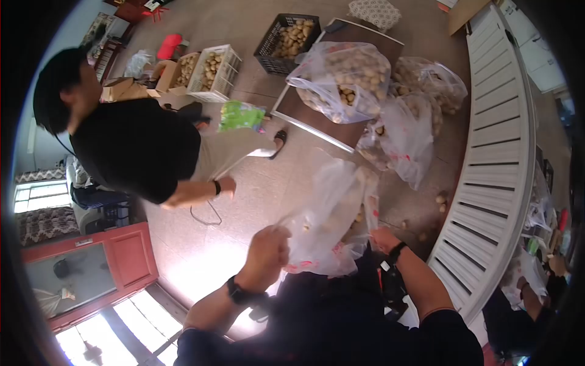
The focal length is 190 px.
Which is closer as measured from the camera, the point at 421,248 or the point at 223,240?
the point at 421,248

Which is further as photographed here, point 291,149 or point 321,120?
point 291,149

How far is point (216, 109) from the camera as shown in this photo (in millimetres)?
1368

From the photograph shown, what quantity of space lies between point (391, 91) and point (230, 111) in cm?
117.6

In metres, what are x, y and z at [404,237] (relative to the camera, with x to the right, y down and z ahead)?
(0.832, 0.405, 1.279)

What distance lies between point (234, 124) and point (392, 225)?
1372 millimetres

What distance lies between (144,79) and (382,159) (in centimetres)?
278.1

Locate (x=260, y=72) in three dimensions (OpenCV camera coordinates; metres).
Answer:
(-0.341, -1.008, 1.419)

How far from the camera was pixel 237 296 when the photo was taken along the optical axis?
288mm

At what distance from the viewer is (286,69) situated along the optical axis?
122.0cm

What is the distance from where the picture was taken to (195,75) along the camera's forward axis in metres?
1.287

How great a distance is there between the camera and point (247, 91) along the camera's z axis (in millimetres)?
1443

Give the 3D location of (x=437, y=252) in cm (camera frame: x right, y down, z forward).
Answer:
(98.9, 47.1, 101.0)

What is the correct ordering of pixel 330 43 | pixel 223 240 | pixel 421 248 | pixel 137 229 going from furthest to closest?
pixel 137 229 > pixel 223 240 > pixel 421 248 > pixel 330 43

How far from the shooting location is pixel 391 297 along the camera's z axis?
1.068 meters

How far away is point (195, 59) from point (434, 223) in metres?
2.614

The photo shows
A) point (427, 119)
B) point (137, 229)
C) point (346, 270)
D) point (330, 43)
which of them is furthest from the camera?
point (137, 229)

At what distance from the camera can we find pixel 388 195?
129.6cm

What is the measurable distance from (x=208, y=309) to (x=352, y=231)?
69.1 cm

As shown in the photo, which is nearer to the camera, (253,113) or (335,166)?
(335,166)

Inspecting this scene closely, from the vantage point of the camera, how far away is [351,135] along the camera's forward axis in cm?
104.3

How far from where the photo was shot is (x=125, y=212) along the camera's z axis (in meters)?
1.661

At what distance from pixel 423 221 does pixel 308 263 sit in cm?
131.4
